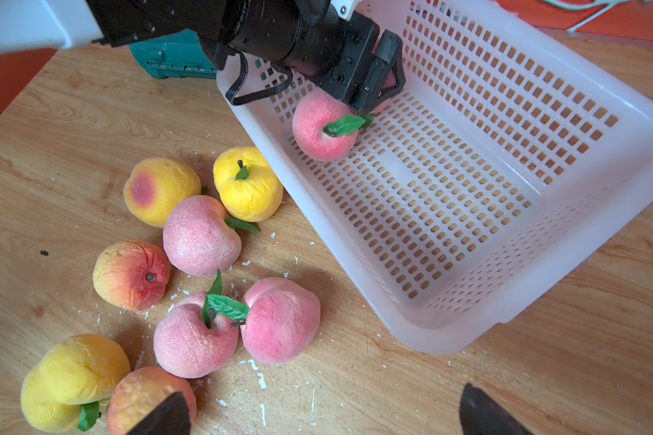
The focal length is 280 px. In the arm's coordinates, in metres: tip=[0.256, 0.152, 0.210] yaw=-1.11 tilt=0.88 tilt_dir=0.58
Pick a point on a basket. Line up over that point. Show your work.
Basket: pixel (650, 144)
Spot straight below the gripper: (356, 386)
Gap right in the image ≈ 0.240 m
Gap up in the image ≈ 0.163 m
Image right, in the arm's axes = (cos(yaw), sin(yaw)) = (cos(-1.11), sin(-1.11)) = (0.445, -0.896)
Image up, in the arm's axes = (-sin(yaw), cos(yaw)) = (0.896, 0.445)
Move = gap right × image right + gap up × image up = 0.240 × (0.445, -0.896) + 0.163 × (0.896, 0.445) = (0.253, -0.143) m
Target = tip + move = (0.256, 0.152) + (0.253, -0.143) = (0.509, 0.009) m
Distance to move = √(0.253² + (-0.143)²) = 0.291 m
Lined up already (within 0.02 m)? 0.291 ≥ 0.02, so no
